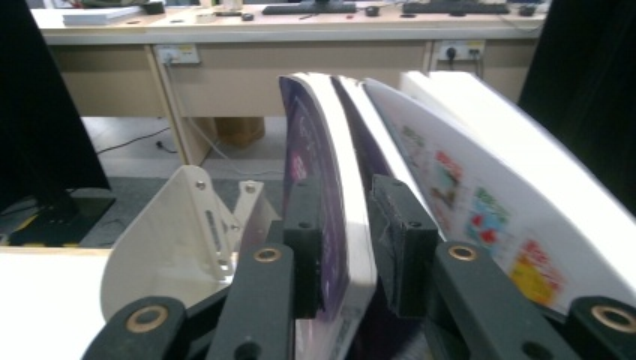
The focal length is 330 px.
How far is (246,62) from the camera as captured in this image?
142.7 centimetres

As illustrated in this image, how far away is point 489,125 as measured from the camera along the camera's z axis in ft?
0.50

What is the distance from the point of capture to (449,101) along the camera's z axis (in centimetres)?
17.7

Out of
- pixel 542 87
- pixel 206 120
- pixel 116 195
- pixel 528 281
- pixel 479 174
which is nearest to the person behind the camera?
pixel 528 281

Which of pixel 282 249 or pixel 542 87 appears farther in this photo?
pixel 542 87

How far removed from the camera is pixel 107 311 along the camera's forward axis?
21.4 centimetres

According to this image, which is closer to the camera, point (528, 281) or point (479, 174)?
point (528, 281)

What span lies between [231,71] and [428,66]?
2.810ft

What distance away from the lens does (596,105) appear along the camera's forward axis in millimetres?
1026

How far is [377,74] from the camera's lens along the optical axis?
4.663 ft

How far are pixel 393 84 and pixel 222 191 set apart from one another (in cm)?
96.4

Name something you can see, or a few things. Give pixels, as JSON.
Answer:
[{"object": "purple-covered book", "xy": [330, 218]}]

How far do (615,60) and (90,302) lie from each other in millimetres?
1364

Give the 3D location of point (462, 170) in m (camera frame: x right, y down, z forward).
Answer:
(0.069, -0.005, 0.154)

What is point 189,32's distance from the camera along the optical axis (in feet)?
4.45

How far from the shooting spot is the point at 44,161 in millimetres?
1322

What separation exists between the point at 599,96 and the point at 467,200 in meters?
1.20

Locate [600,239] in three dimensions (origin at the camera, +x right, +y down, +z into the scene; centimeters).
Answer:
(8.2, 1.7, 9.4)
